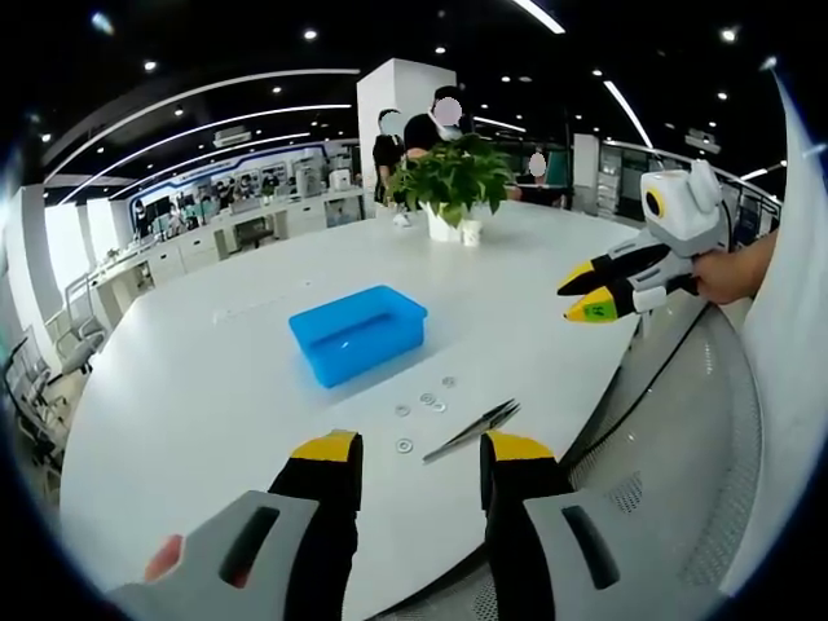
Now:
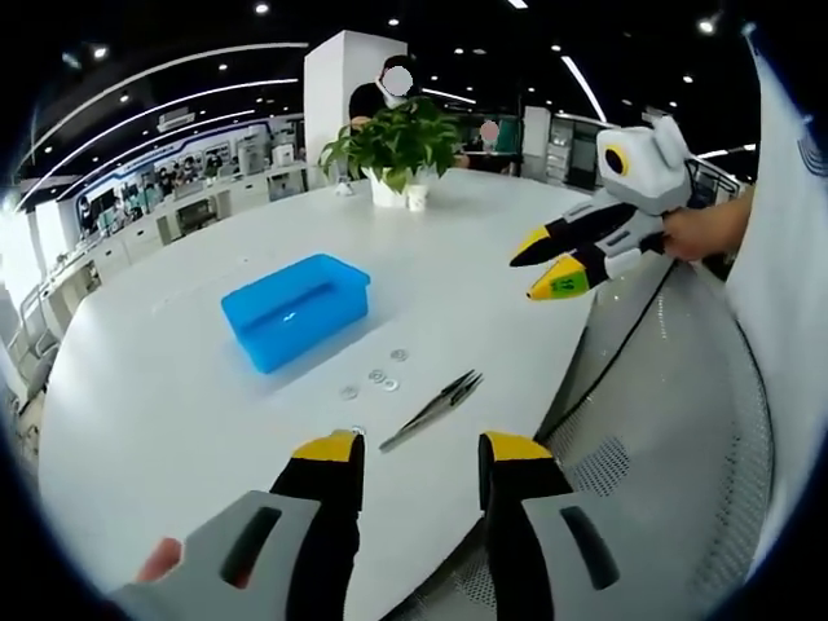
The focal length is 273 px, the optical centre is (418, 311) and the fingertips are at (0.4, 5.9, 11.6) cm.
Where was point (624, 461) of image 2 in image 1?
[637, 495]
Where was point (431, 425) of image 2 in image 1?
[471, 443]
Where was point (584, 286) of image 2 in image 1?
[612, 315]
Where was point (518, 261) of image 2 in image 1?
[563, 291]
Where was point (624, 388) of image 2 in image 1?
[645, 427]
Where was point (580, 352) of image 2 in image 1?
[611, 390]
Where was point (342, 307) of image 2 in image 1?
[400, 335]
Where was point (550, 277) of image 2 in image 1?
[584, 303]
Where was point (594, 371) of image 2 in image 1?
[621, 410]
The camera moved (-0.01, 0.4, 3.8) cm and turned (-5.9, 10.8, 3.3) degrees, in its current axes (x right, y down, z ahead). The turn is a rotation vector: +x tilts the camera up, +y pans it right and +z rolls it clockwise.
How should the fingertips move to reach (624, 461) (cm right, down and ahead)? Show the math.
In image 1: (637, 495)
Lens distortion: too large to triangulate
Estimated depth ≈ 16.3 cm
Right of the camera ≈ 18.3 cm
Down from the camera ≈ 13.3 cm
Offset = (right, down, depth) - fingertips = (18.3, 13.3, 16.3) - (0.4, 5.9, 11.6) = (17.9, 7.4, 4.7) cm
Between the fingers? no
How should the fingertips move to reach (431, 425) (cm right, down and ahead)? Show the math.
In image 1: (471, 443)
Lens distortion: too large to triangulate
Estimated depth ≈ 22.1 cm
Right of the camera ≈ 1.1 cm
Down from the camera ≈ 9.8 cm
Offset = (right, down, depth) - fingertips = (1.1, 9.8, 22.1) - (0.4, 5.9, 11.6) = (0.7, 3.9, 10.5) cm
Between the fingers? no
